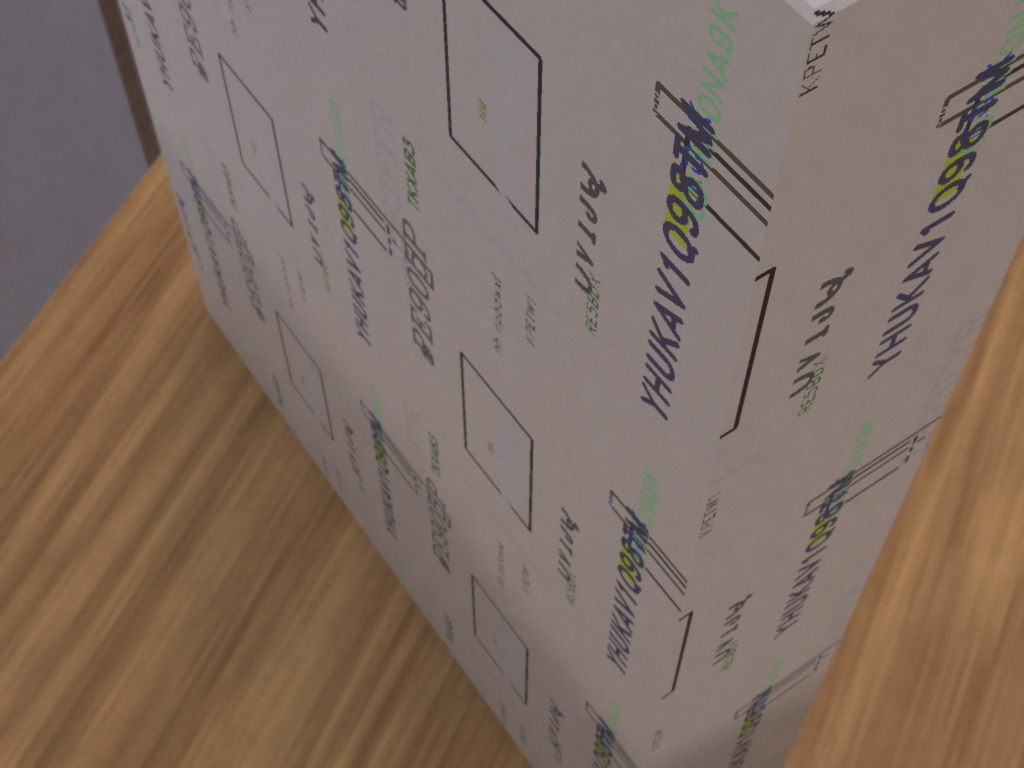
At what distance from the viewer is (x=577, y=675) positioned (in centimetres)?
29.7

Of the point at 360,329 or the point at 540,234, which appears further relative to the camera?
the point at 360,329

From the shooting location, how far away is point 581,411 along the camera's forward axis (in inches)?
8.75

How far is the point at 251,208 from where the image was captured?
1.108 feet

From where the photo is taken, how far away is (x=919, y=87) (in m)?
0.149

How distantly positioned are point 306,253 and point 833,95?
7.48 inches

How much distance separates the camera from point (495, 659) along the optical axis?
1.154ft

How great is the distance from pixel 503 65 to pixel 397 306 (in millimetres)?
97

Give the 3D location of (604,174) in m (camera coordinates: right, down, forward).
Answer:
(0.011, -0.025, 0.177)

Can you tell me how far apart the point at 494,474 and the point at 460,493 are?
0.029 m

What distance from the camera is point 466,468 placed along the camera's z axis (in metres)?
0.291

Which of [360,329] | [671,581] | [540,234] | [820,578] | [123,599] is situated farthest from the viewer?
[123,599]

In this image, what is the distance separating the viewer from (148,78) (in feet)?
1.189

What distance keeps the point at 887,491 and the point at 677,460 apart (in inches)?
2.46

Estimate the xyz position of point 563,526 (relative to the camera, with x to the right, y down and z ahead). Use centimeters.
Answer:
(0.9, 2.4, 25.7)

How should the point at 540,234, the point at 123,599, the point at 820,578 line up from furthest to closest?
the point at 123,599 → the point at 820,578 → the point at 540,234

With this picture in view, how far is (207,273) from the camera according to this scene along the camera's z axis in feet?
1.383

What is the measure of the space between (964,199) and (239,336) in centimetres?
28.2

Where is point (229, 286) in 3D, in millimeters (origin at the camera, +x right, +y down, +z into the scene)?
(-76, -26, 404)

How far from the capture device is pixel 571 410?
0.740ft

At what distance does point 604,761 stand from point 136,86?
118.0 centimetres

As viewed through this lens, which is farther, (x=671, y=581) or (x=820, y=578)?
(x=820, y=578)

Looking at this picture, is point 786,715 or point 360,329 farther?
point 786,715
